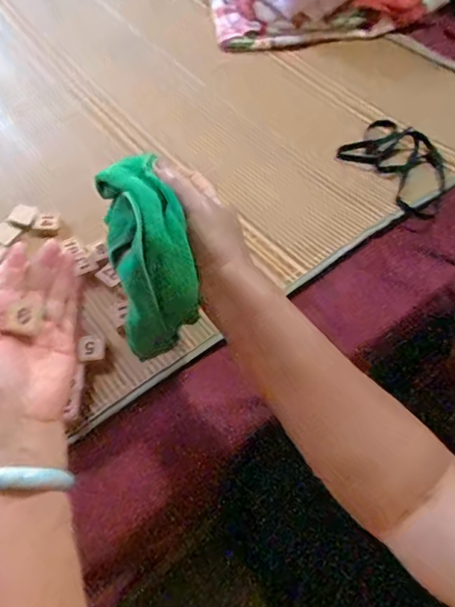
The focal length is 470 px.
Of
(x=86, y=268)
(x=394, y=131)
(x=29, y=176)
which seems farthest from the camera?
(x=394, y=131)

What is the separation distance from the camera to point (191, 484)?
45.3cm

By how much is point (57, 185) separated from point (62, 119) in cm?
14.5

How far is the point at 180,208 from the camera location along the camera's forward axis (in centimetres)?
37.5

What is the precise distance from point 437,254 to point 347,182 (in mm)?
152

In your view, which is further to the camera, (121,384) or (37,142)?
(37,142)

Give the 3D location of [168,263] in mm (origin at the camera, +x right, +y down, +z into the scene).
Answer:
(-46, -31, 364)

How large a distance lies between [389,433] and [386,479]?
0.03 m

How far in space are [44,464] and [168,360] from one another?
15.8cm

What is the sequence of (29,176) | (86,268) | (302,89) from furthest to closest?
(302,89) → (29,176) → (86,268)

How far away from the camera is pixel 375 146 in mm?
699

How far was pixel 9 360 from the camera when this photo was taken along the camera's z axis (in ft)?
1.22

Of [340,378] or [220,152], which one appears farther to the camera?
[220,152]

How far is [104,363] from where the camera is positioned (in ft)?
1.57

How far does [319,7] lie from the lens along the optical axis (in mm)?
821

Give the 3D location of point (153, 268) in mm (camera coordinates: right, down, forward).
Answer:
(-57, -27, 361)

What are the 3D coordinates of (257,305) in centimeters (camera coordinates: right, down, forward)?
(2.4, 0.1, 38.3)

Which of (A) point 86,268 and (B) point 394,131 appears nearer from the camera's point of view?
(A) point 86,268

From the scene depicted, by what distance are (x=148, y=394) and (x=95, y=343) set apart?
0.08m

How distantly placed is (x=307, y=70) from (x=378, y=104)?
0.33m

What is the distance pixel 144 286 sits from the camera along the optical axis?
0.36 meters

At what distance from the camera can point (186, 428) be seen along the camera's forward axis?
0.46 m

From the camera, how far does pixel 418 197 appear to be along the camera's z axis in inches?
25.95
